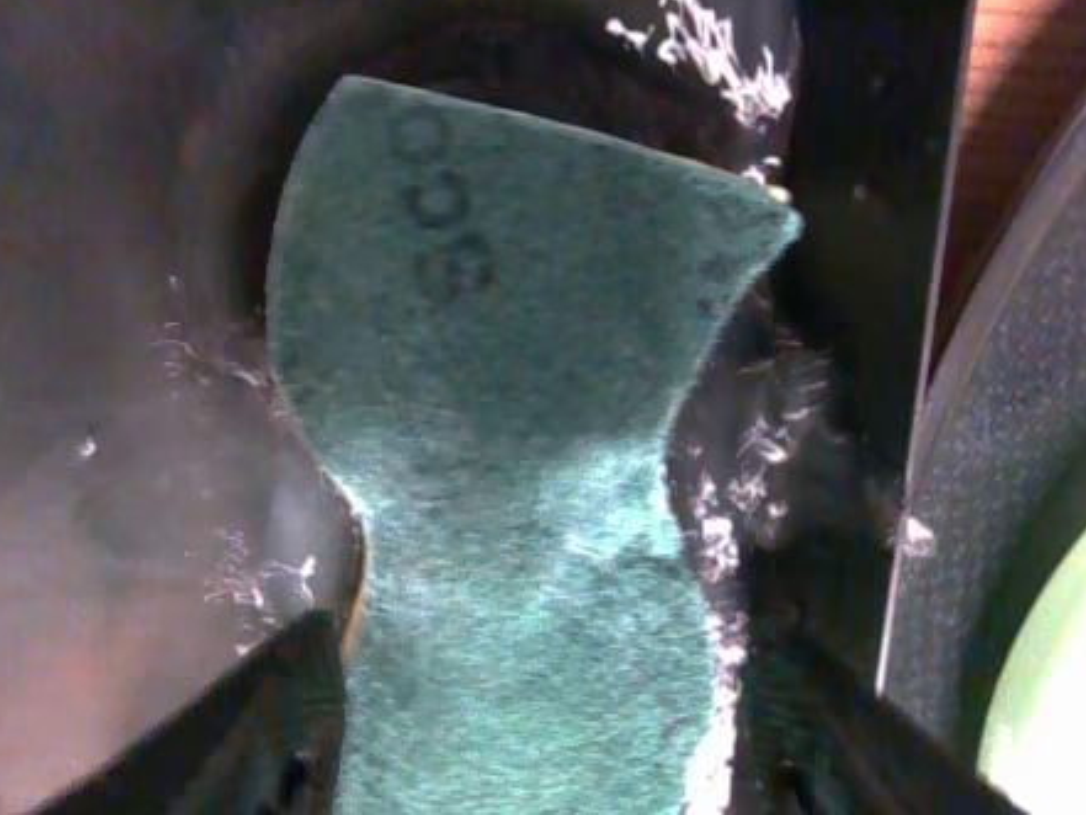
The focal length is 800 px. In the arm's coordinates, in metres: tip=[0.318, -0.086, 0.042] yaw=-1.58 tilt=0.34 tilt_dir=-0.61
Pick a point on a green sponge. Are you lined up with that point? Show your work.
Green sponge: at (520, 259)
Going straight down, the gripper lands at: (509, 586)
Error right in the image ≈ 0.001 m
Error up in the image ≈ 0.046 m
Image right, in the arm's axes = (cos(yaw), sin(yaw)) = (cos(-1.58), sin(-1.58)) = (-0.009, -1.000)
Image up, in the arm's axes = (-sin(yaw), cos(yaw)) = (1.000, -0.009)
Move = error right · image right + error up · image up = 0.001 · (-0.009, -1.000) + 0.046 · (1.000, -0.009) = (0.046, -0.001) m
New position = tip + move = (0.318, -0.086) + (0.046, -0.001) = (0.364, -0.087) m
Length of the move = √(0.046² + (-0.001)²) = 0.046 m
Lined up (within 0.02 m)? 0.046 ≥ 0.02, so no
